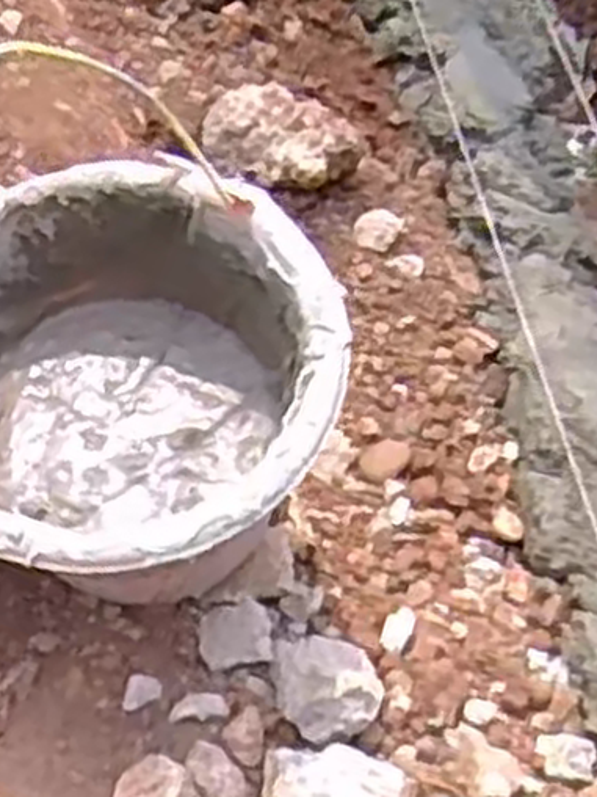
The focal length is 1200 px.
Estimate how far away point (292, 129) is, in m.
1.022
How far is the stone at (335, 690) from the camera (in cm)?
76.5
